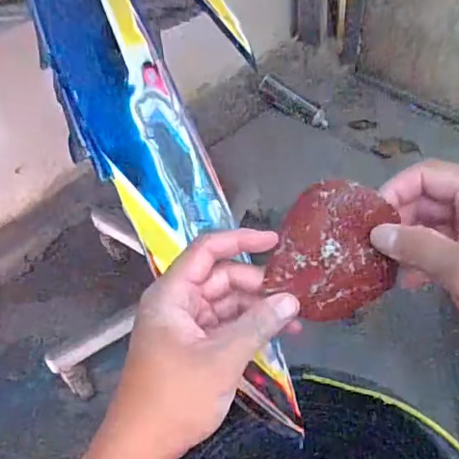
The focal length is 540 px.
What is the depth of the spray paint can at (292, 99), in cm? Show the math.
Endpoints: (259, 82), (327, 126)
True size ≈ 20.4 cm
Apparent size = √((327 − 259)² + (126 − 82)²) = 81 px
Depth = focal length × true size ÷ apparent size = 540 × 20.4 ÷ 81 = 136.0 cm
